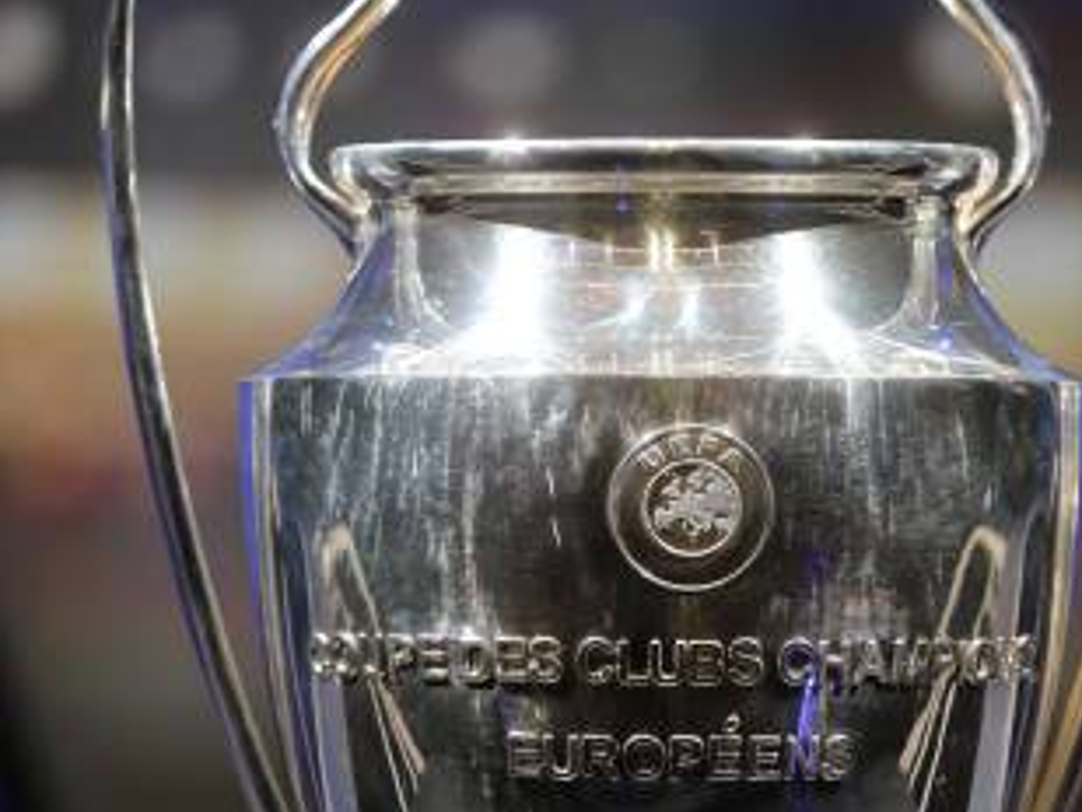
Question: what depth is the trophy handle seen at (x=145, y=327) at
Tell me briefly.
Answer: Depth: 2.92 m.

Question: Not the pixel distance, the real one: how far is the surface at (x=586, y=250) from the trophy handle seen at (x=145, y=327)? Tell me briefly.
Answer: About 0.18 m, straight-line.

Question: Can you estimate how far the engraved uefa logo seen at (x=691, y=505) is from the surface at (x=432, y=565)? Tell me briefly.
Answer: ~0.10 m

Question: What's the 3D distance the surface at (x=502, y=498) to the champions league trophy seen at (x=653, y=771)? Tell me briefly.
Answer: roughly 0.12 m

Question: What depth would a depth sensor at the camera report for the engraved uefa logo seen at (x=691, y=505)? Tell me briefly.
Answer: Its depth is about 2.80 m.

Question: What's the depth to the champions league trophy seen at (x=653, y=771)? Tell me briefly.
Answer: Depth: 2.83 m.

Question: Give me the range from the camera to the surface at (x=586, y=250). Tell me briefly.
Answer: Estimated at 2.86 m.

